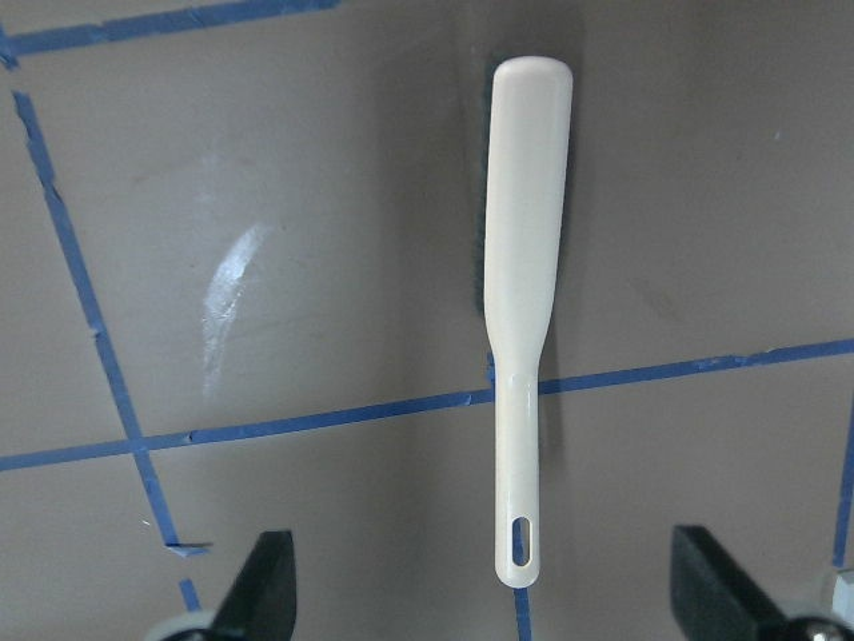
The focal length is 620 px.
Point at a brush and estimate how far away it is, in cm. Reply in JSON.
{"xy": [531, 87], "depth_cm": 29.2}
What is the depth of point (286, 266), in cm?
37.2
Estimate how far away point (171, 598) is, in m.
0.45
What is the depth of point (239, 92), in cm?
33.8
